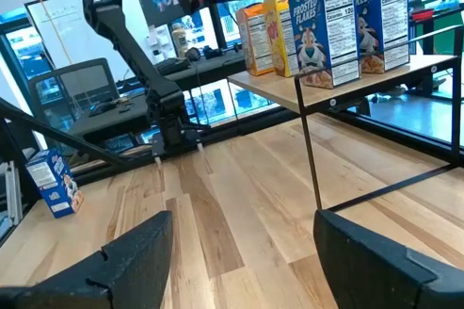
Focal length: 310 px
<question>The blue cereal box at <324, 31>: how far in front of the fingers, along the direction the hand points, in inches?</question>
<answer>11.1 in.</answer>
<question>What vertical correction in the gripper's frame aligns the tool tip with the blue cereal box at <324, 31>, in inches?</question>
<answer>3.2 in up.</answer>
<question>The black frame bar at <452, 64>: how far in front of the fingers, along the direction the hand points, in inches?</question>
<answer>11.0 in.</answer>
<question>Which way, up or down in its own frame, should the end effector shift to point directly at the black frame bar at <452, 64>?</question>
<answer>Up.</answer>
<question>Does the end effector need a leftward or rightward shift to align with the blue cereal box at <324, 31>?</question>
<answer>Right.</answer>
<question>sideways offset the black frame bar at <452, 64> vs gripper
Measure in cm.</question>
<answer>26.0 cm right.</answer>
